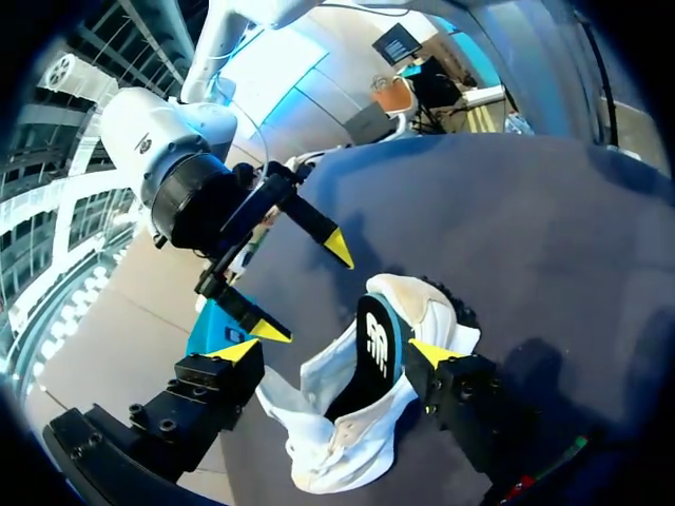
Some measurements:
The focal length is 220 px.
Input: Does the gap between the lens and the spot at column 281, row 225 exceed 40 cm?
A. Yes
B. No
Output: A. Yes
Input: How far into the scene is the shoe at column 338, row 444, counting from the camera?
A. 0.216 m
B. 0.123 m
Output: B. 0.123 m
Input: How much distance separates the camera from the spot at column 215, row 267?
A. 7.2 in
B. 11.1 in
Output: A. 7.2 in
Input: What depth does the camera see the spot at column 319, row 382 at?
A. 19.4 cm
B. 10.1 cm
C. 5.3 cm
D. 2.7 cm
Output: A. 19.4 cm
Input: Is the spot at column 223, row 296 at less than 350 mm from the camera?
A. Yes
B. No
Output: A. Yes
